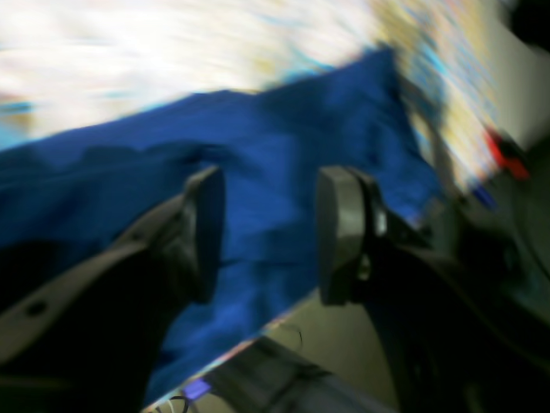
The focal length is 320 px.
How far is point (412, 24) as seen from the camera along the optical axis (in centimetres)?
42.3

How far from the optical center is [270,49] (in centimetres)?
27.9

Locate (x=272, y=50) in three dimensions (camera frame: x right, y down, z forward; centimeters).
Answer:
(-0.3, -13.7, 28.1)

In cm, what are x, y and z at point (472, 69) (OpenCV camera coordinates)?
(33.4, -23.2, 52.9)

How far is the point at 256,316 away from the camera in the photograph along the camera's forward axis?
0.842ft

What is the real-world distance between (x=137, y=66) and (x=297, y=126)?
0.432 ft

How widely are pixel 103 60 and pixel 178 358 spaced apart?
20.4cm

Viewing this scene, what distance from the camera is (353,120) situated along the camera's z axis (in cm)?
32.0

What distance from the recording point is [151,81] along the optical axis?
0.726 feet

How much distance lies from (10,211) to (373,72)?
33.3 centimetres

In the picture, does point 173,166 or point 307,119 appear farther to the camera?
point 307,119

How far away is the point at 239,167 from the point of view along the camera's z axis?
0.247 m

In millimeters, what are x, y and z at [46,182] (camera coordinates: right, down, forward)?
(-129, -13, 181)

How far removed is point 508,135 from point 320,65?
511 millimetres

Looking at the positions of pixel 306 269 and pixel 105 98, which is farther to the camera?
pixel 306 269

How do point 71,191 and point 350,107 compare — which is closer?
point 71,191

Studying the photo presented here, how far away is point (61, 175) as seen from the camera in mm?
186

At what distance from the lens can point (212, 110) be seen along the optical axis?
24.0 cm

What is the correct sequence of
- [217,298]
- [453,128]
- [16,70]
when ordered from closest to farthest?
[16,70] → [217,298] → [453,128]

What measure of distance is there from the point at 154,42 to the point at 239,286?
0.186 m

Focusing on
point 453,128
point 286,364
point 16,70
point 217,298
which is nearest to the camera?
point 16,70

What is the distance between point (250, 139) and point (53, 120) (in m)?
0.128

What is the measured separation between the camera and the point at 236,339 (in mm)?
246
